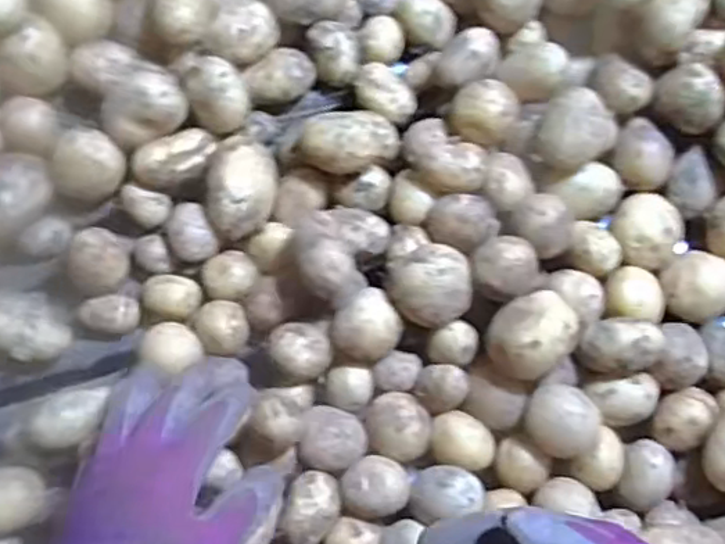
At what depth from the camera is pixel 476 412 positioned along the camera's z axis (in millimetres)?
507

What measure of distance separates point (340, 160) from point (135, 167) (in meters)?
0.133

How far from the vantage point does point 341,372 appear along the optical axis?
1.676ft

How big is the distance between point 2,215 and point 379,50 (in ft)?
0.880

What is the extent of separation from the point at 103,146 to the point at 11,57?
0.245 ft

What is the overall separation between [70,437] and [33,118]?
208mm

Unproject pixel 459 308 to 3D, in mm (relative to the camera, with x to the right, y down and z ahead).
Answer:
(61, 23, 500)

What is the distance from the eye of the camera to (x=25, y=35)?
51.6cm

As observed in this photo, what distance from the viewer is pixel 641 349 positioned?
0.483 m

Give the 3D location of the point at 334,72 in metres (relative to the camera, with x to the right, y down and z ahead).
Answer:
(-0.018, -0.134, 0.553)

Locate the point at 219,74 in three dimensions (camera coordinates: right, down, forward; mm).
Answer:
(-90, -125, 522)

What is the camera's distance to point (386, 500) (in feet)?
1.614

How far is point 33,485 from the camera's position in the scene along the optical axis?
51.2 centimetres

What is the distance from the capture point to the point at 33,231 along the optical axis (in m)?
0.535

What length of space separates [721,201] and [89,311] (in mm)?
420

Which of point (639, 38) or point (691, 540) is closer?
point (691, 540)

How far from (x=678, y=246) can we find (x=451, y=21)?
0.713ft

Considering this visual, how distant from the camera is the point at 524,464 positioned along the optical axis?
0.503 m

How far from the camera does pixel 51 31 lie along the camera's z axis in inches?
20.91

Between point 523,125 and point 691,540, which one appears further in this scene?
point 523,125

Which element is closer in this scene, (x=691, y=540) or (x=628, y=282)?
(x=691, y=540)
